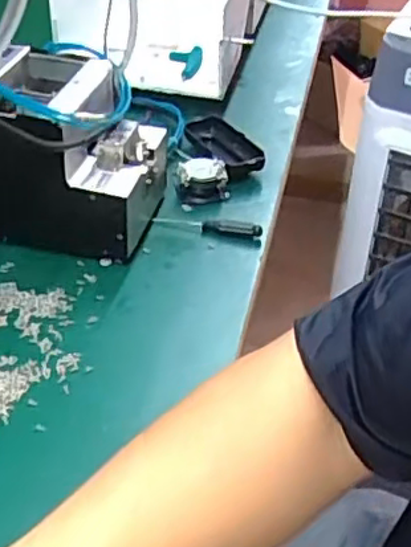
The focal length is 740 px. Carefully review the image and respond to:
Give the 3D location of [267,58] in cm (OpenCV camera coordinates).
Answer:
(8.6, -30.1, 101.3)

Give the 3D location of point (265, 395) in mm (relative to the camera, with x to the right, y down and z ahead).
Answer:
(33, 66, 413)

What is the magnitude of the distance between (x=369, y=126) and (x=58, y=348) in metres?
0.417

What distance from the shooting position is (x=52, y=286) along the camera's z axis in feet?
2.195

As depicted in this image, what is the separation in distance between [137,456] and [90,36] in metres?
0.711

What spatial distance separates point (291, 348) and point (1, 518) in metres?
0.240

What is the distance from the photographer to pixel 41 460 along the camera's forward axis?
21.68 inches

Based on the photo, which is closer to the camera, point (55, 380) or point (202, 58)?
point (55, 380)

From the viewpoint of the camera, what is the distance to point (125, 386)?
1.978 feet

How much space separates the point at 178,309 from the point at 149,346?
0.048 meters

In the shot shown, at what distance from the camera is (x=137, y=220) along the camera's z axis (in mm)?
756

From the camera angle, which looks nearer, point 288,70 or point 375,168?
point 375,168

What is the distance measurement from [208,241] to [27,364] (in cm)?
21.6

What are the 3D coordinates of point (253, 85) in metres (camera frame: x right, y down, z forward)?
(0.063, -0.248, 0.960)

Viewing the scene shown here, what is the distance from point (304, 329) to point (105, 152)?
0.321 m

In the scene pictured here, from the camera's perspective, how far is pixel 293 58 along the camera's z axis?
105.0cm

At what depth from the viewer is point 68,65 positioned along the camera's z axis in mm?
714

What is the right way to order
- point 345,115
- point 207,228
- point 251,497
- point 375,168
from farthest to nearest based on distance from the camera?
point 345,115 > point 375,168 > point 207,228 > point 251,497

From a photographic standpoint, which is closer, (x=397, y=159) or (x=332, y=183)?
(x=397, y=159)

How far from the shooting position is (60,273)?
2.235 feet

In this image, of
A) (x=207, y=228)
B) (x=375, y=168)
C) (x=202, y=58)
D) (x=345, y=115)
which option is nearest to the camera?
(x=207, y=228)

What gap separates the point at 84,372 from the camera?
1.976 feet

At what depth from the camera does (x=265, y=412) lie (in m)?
0.409
